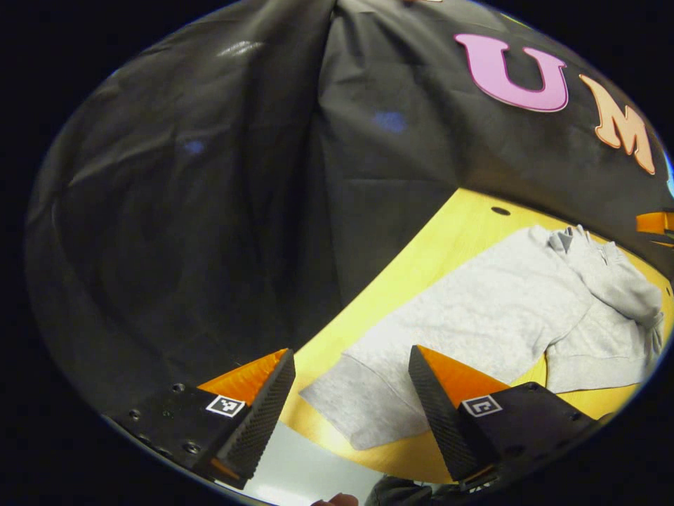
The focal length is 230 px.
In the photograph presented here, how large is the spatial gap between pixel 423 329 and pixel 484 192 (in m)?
0.575

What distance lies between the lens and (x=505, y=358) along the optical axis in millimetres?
141

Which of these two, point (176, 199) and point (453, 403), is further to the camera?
point (176, 199)

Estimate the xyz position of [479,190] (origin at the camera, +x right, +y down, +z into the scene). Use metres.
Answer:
(0.414, -0.214, 0.542)

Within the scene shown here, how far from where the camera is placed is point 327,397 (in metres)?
0.133

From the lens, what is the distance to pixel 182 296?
321 millimetres

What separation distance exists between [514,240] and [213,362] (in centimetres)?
67.4

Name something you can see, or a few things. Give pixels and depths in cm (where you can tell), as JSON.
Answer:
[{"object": "sweatshirt", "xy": [500, 310], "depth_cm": 19.0}, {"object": "bunched sleeve", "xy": [613, 277]}]

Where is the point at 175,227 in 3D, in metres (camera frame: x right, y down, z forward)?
(-0.252, -0.046, 0.283)

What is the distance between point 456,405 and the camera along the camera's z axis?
64 millimetres

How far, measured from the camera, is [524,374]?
119 millimetres

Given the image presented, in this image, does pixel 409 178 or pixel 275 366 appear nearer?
pixel 275 366

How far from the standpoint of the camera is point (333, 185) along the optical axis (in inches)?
26.33

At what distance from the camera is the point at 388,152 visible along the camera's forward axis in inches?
22.47

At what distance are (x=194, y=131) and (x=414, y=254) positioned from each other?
401mm

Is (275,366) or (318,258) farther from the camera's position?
(318,258)

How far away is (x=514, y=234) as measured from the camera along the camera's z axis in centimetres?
31.4

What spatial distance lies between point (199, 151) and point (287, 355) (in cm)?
34.7
